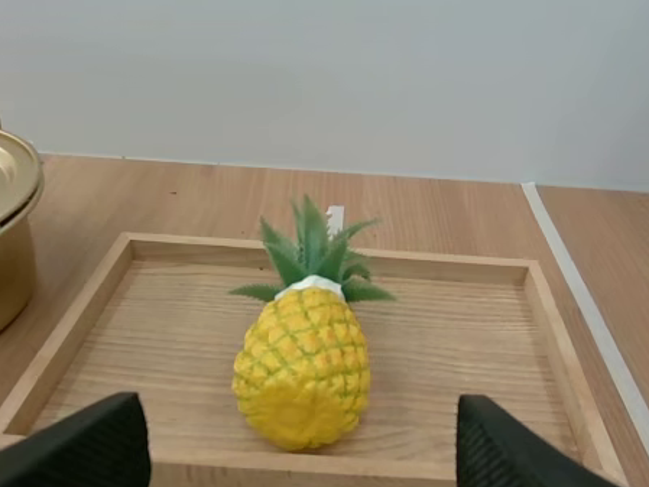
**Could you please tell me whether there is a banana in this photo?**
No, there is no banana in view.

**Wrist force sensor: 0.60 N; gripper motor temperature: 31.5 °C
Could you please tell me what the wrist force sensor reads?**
0.60 N

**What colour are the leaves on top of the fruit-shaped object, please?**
The leaves are green.

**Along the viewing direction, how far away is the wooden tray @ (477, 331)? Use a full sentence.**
The wooden tray @ (477, 331) sits 311 mm from the camera.

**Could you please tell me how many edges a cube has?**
A cube has twelve edges.

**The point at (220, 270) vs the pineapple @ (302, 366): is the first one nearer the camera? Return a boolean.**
false

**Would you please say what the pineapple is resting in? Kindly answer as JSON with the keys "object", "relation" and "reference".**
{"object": "pineapple", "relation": "in", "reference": "wooden tray"}

